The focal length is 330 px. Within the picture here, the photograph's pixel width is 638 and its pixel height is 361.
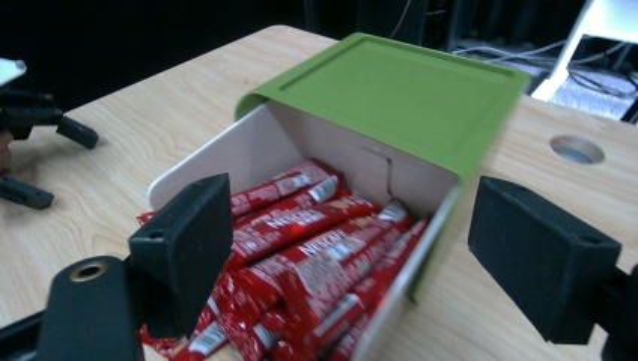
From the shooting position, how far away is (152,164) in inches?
14.18

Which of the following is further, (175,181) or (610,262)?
(175,181)

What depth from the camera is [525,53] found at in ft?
5.736

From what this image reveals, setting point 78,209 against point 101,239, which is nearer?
point 101,239

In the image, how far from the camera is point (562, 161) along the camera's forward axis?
1.098 feet

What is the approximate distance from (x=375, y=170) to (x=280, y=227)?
3.67 inches

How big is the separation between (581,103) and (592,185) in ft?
4.744

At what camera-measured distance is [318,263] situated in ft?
0.497

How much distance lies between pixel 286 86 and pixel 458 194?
0.127m

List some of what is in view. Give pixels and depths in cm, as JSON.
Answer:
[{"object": "box", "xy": [224, 161], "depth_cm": 21.0}, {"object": "red bars", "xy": [315, 254], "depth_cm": 15.6}, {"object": "green lid", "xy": [391, 94], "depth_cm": 20.6}]

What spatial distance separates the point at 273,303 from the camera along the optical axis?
0.150 meters

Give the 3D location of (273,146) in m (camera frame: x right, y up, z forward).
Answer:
(-0.033, 0.025, 0.240)

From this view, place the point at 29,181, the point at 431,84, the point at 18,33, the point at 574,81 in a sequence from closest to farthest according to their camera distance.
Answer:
the point at 431,84 < the point at 29,181 < the point at 18,33 < the point at 574,81

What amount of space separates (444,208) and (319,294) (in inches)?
2.66

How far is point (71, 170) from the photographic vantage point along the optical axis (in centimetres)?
35.9

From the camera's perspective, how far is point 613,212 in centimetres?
28.5

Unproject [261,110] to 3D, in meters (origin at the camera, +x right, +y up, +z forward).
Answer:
(-0.038, 0.046, 0.216)

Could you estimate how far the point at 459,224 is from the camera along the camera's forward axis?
28.1 cm
